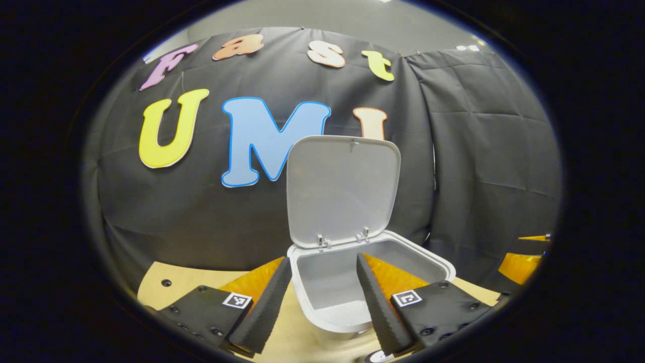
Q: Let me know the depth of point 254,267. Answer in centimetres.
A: Point 254,267 is at a depth of 52.2 cm.
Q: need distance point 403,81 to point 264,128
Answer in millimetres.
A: The actual distance between point 403,81 and point 264,128 is close to 901 mm.
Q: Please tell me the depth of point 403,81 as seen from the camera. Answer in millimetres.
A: Point 403,81 has a depth from the camera of 708 mm.
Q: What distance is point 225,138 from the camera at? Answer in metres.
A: The distance between the lens and point 225,138 is 0.442 m.
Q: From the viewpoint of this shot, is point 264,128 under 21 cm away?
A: no
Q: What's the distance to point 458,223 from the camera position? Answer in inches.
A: From the lens, point 458,223 is about 20.8 in away.
